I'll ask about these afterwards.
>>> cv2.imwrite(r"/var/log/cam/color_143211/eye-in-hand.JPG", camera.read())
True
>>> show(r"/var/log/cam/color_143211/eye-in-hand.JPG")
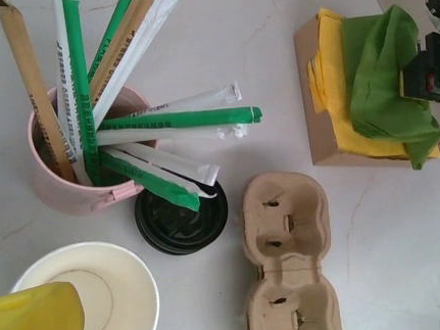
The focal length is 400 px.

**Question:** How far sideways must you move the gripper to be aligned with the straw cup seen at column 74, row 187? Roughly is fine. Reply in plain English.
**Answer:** Just about 6 inches left.

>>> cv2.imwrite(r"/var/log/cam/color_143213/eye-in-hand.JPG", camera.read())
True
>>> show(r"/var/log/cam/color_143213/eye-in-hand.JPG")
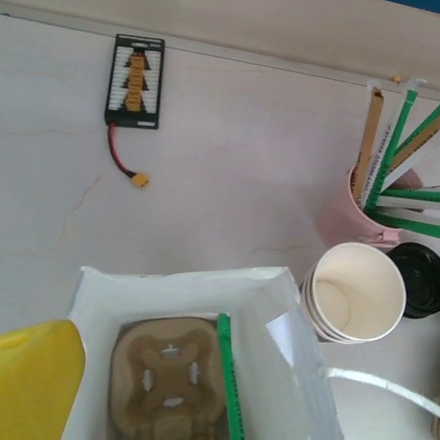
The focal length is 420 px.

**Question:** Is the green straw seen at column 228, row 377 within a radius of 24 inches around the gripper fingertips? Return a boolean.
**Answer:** True

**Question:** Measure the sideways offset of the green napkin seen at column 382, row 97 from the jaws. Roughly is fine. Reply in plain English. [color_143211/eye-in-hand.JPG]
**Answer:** That's 5 inches right.

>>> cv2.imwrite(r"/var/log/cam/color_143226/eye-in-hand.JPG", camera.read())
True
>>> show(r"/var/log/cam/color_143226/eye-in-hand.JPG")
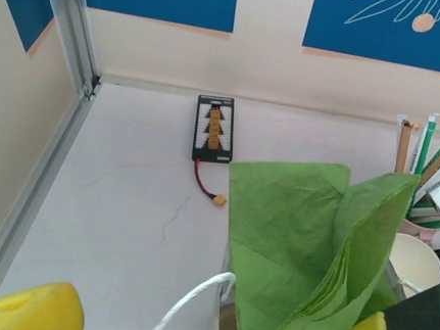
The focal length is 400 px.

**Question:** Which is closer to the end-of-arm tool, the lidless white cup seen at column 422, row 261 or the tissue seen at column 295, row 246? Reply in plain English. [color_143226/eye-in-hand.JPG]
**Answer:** Nearer: the tissue

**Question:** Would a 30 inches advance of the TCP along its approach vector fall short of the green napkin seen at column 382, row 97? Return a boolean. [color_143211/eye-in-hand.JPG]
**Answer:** False

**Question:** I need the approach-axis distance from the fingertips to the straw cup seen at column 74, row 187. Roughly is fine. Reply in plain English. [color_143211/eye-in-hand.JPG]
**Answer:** Roughly 7 inches.

